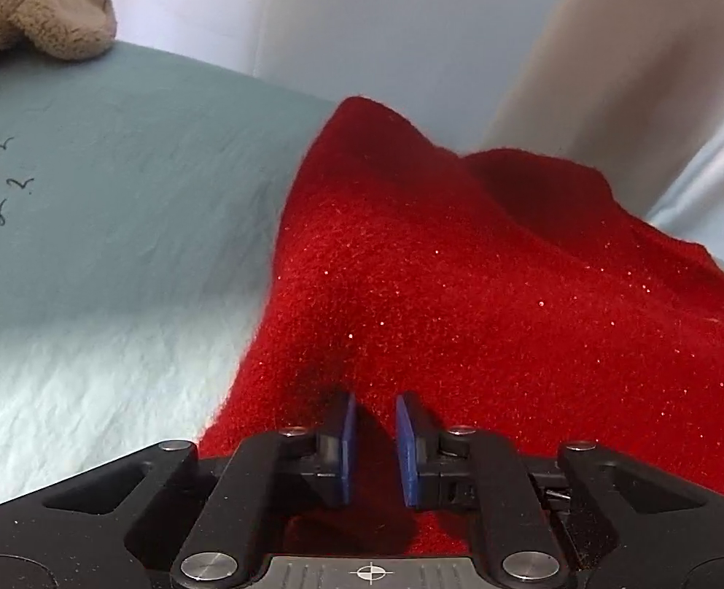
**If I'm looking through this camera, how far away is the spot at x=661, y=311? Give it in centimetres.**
From the lens, the spot at x=661, y=311 is about 22.3 centimeters away.

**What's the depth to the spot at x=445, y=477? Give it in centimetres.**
The picture puts the spot at x=445, y=477 at a depth of 9.7 centimeters.

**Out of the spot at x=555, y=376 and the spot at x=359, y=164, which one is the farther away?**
Of the spot at x=555, y=376 and the spot at x=359, y=164, the one sitting further away is the spot at x=359, y=164.

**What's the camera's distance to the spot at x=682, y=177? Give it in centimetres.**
From where the picture was taken, the spot at x=682, y=177 is about 33.6 centimeters away.

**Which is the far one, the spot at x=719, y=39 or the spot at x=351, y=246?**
Of the spot at x=719, y=39 and the spot at x=351, y=246, the one farther from the camera is the spot at x=719, y=39.

